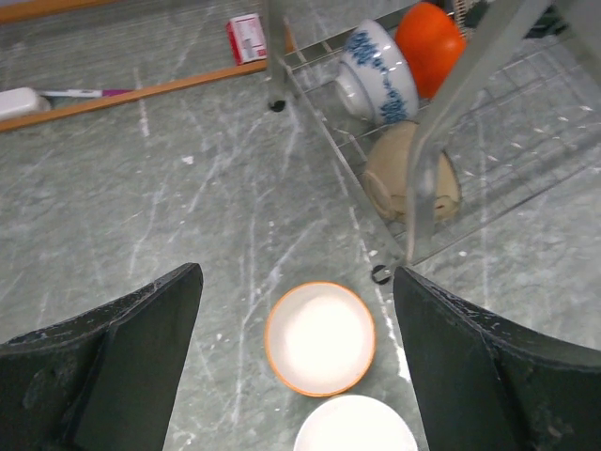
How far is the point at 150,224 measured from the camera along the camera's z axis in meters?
0.447

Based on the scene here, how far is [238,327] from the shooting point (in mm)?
421

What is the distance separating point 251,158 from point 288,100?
3.90 inches

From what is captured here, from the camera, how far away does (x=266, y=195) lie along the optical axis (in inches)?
18.20

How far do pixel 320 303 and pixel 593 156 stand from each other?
1.400ft

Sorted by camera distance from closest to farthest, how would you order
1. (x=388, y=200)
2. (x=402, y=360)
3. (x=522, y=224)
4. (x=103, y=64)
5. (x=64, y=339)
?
(x=64, y=339) < (x=388, y=200) < (x=402, y=360) < (x=522, y=224) < (x=103, y=64)

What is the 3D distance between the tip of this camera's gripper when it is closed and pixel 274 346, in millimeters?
262

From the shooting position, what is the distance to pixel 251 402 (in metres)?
0.402

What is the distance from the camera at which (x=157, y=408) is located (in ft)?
0.357

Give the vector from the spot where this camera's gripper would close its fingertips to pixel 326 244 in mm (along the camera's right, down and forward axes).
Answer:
(32, 1, 300)

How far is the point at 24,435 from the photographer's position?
62mm

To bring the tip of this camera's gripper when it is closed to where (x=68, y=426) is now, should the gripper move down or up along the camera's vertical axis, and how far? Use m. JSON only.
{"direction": "down", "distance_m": 0.019}

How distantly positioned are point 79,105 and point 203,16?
0.215 metres

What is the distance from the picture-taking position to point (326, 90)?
503 mm

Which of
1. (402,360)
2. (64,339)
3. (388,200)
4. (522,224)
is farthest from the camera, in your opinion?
(522,224)

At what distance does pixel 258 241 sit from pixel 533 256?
13.54 inches

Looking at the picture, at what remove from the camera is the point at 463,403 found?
3.39 inches

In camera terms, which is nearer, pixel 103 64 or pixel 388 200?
pixel 388 200

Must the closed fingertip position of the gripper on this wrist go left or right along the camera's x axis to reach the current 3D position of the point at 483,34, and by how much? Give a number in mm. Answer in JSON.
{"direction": "right", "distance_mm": 85}

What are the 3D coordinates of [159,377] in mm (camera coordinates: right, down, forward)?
(-42, 45, 110)

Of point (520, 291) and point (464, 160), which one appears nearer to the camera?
point (520, 291)

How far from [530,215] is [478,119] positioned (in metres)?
0.146

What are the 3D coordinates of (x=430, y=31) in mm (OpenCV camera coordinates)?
(135, -202, 374)

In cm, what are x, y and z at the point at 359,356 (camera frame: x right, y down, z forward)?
(6.2, 13.2, 37.7)

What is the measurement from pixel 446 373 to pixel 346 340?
31.9cm

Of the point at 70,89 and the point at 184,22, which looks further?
the point at 184,22

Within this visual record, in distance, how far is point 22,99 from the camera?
17.31 inches
